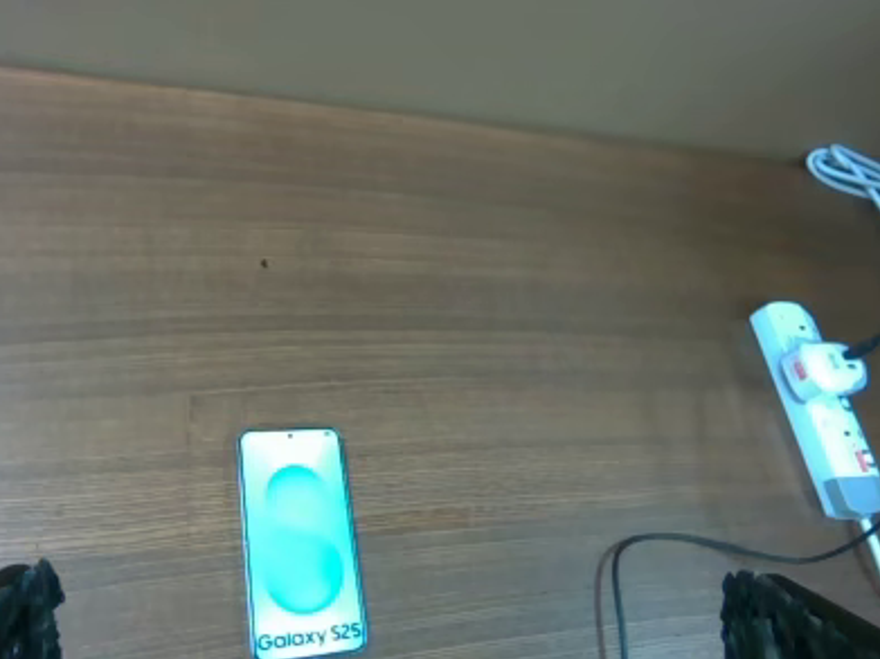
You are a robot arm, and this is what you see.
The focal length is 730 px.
**Question:** length the phone please
Give it in meters. Reply in plain English.
**Answer:** Approximately 0.142 m.

**Question:** How far off is the socket from whoever took this picture? Give it in meters. Reply in plain English.
**Answer:** Close to 0.630 m.

**Question:** What's the straight distance from the socket near 836,448 over to the phone near 300,545? Give it in meters. Reply in plain English.
**Answer:** Around 0.474 m.

**Question:** Width of the phone please. Give it in meters. Reply in plain English.
**Answer:** Around 0.070 m across.

